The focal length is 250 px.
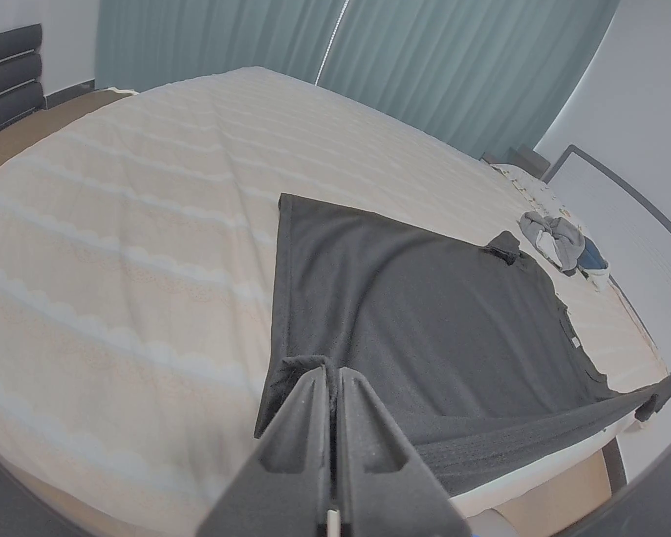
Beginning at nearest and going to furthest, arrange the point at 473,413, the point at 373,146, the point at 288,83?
the point at 473,413
the point at 373,146
the point at 288,83

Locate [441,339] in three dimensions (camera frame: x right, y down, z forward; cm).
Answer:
(11.4, 7.8, 26.2)

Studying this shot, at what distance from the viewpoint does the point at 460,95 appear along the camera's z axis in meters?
1.313

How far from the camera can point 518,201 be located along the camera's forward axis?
994mm

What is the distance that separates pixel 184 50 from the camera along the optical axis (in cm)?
109.3

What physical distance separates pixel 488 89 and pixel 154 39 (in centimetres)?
223.3

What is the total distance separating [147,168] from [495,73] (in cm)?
193.3

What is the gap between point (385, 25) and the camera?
1025 mm

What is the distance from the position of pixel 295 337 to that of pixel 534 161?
2226 mm

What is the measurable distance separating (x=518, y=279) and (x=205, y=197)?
549 millimetres

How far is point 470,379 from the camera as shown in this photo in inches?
9.42

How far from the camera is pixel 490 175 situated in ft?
3.653

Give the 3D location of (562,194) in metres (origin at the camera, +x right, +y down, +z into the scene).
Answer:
(1.522, -0.453, 1.293)

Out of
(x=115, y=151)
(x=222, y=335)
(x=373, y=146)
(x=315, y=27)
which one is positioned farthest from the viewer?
(x=315, y=27)

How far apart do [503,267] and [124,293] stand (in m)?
0.567

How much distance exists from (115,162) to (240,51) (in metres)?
1.483

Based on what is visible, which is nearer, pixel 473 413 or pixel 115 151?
pixel 473 413

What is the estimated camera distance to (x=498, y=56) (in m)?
1.093

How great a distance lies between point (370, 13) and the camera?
3.220 ft

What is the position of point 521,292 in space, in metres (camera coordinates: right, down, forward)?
(0.345, 0.050, 0.410)

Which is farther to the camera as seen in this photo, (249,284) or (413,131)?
(413,131)

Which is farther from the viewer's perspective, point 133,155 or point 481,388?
point 133,155

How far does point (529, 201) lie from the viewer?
43.89 inches
